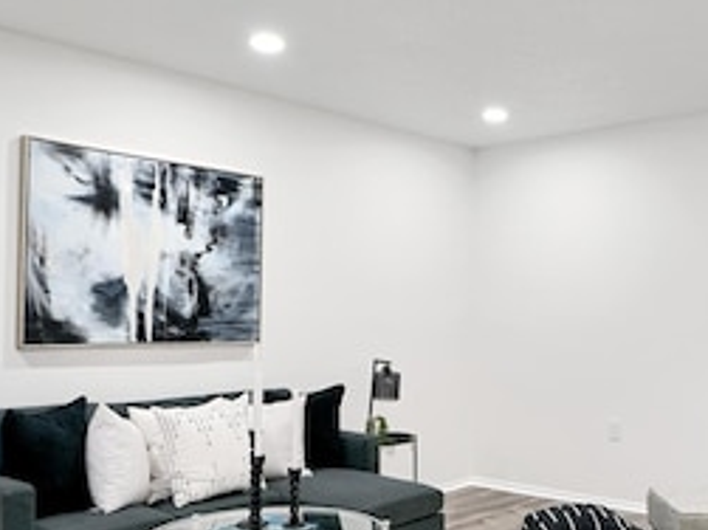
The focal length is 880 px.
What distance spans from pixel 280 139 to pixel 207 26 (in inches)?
49.0

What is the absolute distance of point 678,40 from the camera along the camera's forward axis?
3781 mm

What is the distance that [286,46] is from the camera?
4.17 m

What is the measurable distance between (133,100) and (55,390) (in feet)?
4.67

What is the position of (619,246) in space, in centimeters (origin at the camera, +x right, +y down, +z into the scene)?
(171, -12, 546)

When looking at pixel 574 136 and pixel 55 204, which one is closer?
pixel 55 204

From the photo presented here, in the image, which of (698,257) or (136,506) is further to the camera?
(698,257)

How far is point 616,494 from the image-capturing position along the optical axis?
542 centimetres

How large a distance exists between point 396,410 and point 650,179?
2.18 meters

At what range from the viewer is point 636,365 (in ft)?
17.5

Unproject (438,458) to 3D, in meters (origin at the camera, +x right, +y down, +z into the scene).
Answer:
(0.59, 1.31, 5.92)

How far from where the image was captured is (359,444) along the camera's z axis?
4.53 meters

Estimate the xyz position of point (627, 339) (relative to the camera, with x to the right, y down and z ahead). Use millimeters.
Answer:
(1749, 476, 5390)

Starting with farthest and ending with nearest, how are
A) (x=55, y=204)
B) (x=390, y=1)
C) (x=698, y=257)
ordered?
(x=698, y=257)
(x=55, y=204)
(x=390, y=1)

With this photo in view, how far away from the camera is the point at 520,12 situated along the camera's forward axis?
354 centimetres

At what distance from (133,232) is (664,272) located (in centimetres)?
304

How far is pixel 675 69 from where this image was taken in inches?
166

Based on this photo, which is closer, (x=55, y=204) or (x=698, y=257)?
(x=55, y=204)

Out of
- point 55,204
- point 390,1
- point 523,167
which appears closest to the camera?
point 390,1

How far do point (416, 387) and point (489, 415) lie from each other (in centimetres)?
71

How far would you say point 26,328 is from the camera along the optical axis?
162 inches

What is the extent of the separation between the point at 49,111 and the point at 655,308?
3.48 m

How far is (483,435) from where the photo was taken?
6.17m
